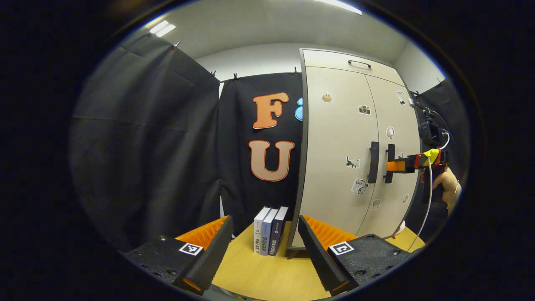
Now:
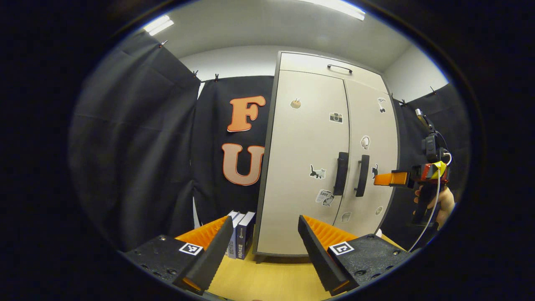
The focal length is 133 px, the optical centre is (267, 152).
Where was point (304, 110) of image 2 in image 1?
[335, 104]
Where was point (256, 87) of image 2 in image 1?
[277, 84]
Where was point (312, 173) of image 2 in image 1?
[348, 162]
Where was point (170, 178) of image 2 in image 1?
[198, 177]
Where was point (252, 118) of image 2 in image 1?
[277, 114]
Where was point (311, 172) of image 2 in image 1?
[347, 162]
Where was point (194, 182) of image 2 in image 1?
[222, 181]
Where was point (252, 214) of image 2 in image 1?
[285, 208]
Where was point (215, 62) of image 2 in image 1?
[231, 62]
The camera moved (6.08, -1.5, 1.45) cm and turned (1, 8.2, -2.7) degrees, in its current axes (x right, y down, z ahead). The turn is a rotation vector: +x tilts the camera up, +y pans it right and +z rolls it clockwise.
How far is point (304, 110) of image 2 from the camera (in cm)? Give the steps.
Match in image 1: (335, 104)
Lens distortion: too large to triangulate
Estimated depth ≈ 40.1 cm
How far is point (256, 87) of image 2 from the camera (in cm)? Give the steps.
Match in image 1: (277, 84)
Lens distortion: too large to triangulate
Estimated depth ≈ 95.3 cm
